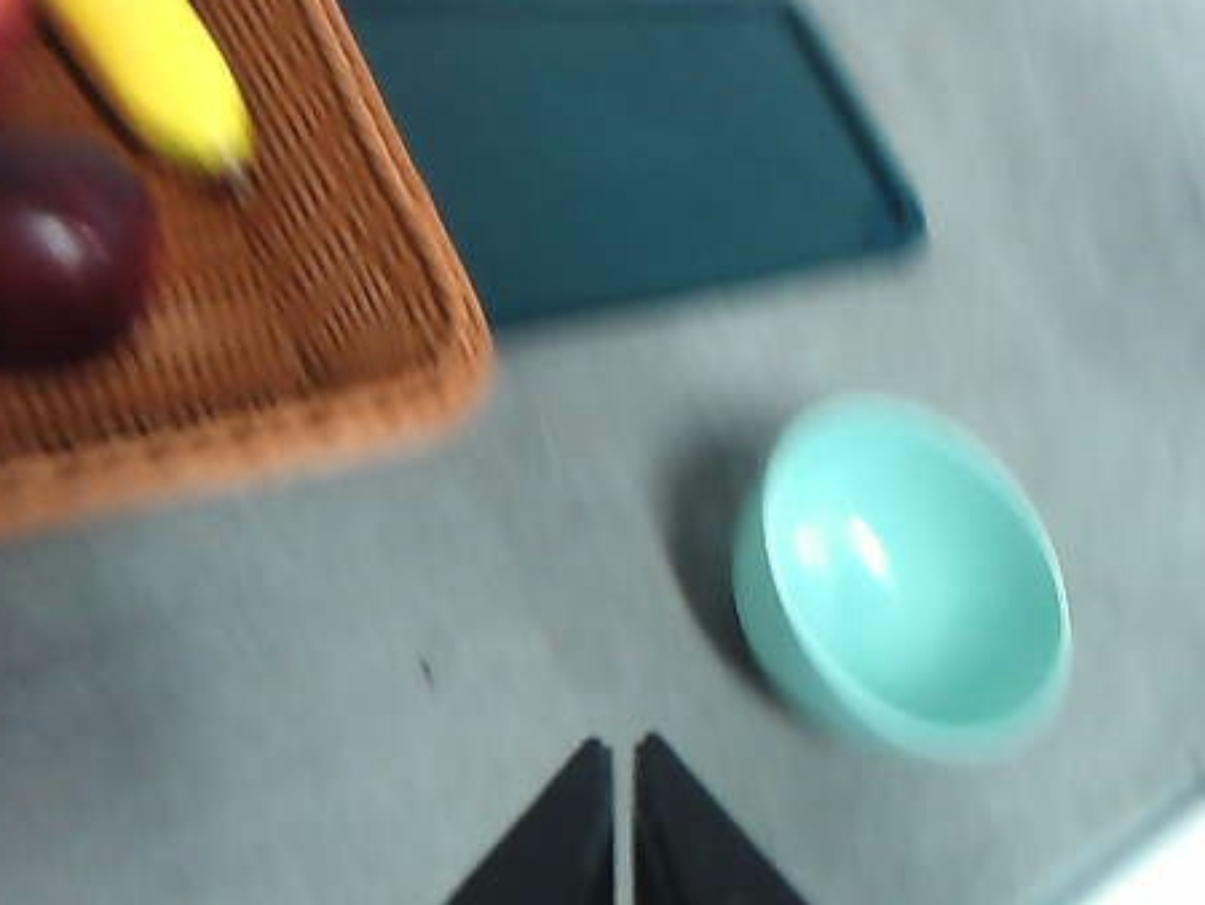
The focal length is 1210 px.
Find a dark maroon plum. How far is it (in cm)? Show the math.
Location: (22, 253)
Endpoints: (7, 367), (44, 131)
Apparent size = sqrt((44 - 7)^2 + (367 - 131)^2) = 239 px
Actual size: about 5.9 cm
Depth = focal length * actual size / apparent size = 1210 * 5.9 / 239 = 29.9 cm
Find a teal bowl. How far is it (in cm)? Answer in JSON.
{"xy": [911, 574], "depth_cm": 45.4}
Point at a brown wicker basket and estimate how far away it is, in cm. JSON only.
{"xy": [309, 344], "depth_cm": 37.8}
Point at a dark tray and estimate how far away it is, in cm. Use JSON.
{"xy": [609, 132], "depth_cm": 49.7}
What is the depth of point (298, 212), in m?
0.377
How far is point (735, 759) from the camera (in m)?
0.400
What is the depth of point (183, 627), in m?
0.336
